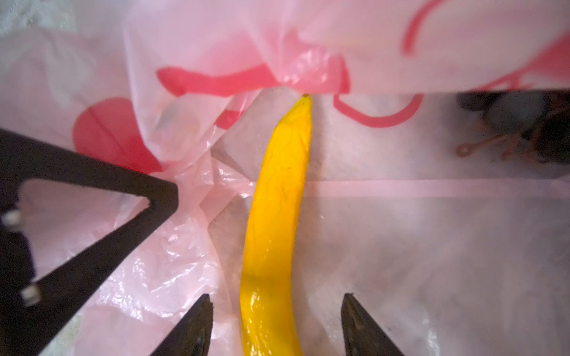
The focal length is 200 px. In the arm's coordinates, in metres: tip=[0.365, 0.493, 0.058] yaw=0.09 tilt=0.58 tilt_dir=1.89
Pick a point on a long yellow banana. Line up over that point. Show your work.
Long yellow banana: pixel (278, 200)
Where the gripper would land: (274, 298)
Gap right in the image ≈ 0.002 m
Gap up in the image ≈ 0.046 m
Image right, in the arm's axes = (cos(yaw), sin(yaw)) = (cos(0.09), sin(0.09)) = (0.996, 0.090)
Image up, in the arm's axes = (-sin(yaw), cos(yaw)) = (-0.090, 0.996)
Move = gap right × image right + gap up × image up = 0.002 × (0.996, 0.090) + 0.046 × (-0.090, 0.996) = (-0.002, 0.046) m
New position = tip + move = (0.365, 0.493) + (-0.002, 0.046) = (0.363, 0.539) m
Distance to move = √((-0.002)² + 0.046²) = 0.046 m
Lined up before the move (within 0.02 m)? 0.046 ≥ 0.02, so no
